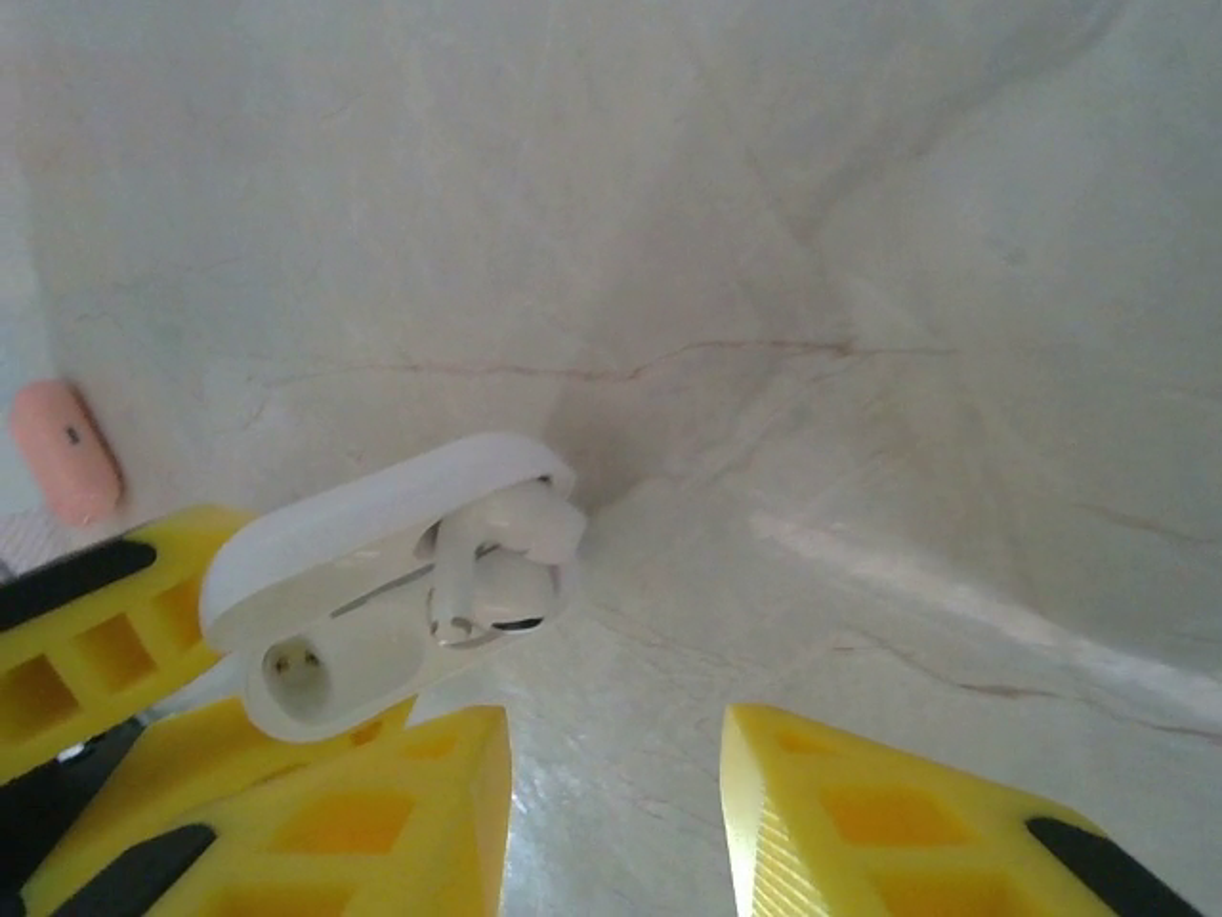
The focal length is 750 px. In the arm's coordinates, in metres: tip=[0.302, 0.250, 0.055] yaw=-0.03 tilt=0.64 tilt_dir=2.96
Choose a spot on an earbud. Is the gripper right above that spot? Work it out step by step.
Earbud: at (485, 587)
Where the gripper would land: (767, 592)
Offset right in the picture ≈ -0.036 m
Offset up in the picture ≈ 0.003 m
Picture right, in the arm's axes = (cos(yaw), sin(yaw)) = (cos(-0.03), sin(-0.03)) = (1.000, -0.030)
Picture up, in the arm's axes = (-sin(yaw), cos(yaw)) = (0.030, 1.000)
Move = offset right × picture right + offset up × picture up = -0.036 × (1.000, -0.030) + 0.003 × (0.030, 1.000) = (-0.036, 0.004) m
Goal = tip + move = (0.302, 0.250) + (-0.036, 0.004) = (0.266, 0.254) m
Distance to move = √((-0.036)² + 0.004²) = 0.036 m
Lined up (within 0.02 m)? 0.036 ≥ 0.02, so no
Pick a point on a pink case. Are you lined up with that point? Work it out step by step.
Pink case: at (58, 438)
Where the gripper would land: (767, 592)
Offset right in the picture ≈ -0.300 m
Offset up in the picture ≈ -0.029 m, after correcting for the viewing angle (in raw pixels, the point is above the landing spot)
Picture right, in the arm's axes = (cos(yaw), sin(yaw)) = (cos(-0.03), sin(-0.03)) = (1.000, -0.030)
Picture up, in the arm's axes = (-sin(yaw), cos(yaw)) = (0.030, 1.000)
Move = offset right × picture right + offset up × picture up = -0.300 × (1.000, -0.030) + (-0.029) × (0.030, 1.000) = (-0.301, -0.020) m
Goal = tip + move = (0.302, 0.250) + (-0.301, -0.020) = (0.001, 0.230) m
Distance to move = √((-0.301)² + (-0.020)²) = 0.302 m
Lined up (within 0.02 m)? 0.302 ≥ 0.02, so no
